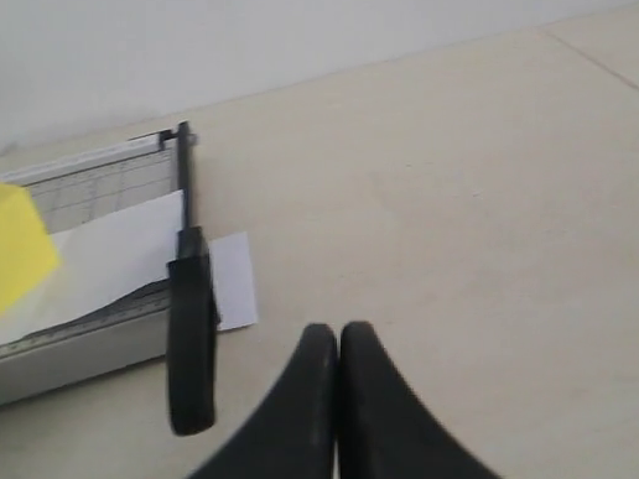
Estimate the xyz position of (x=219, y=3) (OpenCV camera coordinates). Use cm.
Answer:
(-9.9, -23.6, 60.1)

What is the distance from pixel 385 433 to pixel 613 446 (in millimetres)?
258

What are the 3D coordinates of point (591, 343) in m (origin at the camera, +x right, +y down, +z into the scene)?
(0.149, 0.057, 0.339)

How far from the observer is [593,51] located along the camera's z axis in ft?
1.991

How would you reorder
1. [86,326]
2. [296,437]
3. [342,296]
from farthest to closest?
[342,296], [86,326], [296,437]

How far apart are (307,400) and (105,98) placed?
2.048 feet

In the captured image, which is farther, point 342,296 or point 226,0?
point 226,0

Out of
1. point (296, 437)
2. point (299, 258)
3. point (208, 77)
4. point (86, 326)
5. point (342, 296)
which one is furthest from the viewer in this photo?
point (208, 77)

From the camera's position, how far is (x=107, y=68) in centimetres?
62.5

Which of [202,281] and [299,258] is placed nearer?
[202,281]

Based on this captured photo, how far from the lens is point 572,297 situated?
365mm

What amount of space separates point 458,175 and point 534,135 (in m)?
0.083

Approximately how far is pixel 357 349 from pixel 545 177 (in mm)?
398

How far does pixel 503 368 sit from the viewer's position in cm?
33.7

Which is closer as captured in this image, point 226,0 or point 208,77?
point 226,0

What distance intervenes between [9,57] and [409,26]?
0.407 m

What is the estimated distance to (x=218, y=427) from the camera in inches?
13.46

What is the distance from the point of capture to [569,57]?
1.987 ft

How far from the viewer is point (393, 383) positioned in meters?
0.094

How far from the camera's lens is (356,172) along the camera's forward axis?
51.2 centimetres

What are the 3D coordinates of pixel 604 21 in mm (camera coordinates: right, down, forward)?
(314, -239, 653)

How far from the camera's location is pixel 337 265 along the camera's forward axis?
0.427 m

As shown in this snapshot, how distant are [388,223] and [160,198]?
0.171m
